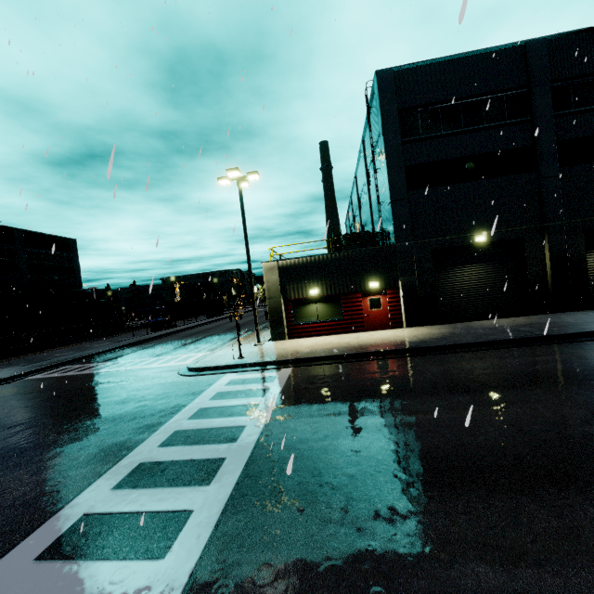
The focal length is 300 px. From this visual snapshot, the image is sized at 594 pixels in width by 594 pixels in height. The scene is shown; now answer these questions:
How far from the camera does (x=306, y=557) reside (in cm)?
352

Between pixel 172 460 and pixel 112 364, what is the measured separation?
50.4 ft

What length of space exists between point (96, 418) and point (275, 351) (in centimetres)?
786

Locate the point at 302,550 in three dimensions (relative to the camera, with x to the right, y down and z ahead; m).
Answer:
(0.06, 3.09, 3.62)

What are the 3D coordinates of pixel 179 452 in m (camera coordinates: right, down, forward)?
(-2.53, 3.35, 6.41)

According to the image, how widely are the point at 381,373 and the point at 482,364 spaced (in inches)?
130

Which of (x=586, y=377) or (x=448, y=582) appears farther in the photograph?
(x=586, y=377)

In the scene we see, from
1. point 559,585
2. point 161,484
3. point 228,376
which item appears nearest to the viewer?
point 559,585

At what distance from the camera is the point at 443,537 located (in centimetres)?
357

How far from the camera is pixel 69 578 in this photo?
3.62 metres

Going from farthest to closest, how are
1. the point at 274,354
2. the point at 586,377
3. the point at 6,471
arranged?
the point at 274,354, the point at 586,377, the point at 6,471

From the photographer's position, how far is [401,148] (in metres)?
17.1

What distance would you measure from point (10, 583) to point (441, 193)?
20240 mm

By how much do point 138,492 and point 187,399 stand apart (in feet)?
15.8

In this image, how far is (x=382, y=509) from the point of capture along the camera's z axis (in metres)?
4.13

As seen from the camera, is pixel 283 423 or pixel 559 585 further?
pixel 283 423

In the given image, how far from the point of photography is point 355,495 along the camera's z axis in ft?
14.6

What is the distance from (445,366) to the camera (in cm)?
1018

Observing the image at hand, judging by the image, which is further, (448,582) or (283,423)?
(283,423)

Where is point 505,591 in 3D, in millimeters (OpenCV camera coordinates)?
(2029, 2870, 2893)

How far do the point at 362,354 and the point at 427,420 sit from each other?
5982 mm

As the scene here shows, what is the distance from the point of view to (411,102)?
674 inches

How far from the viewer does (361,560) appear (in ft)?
11.2
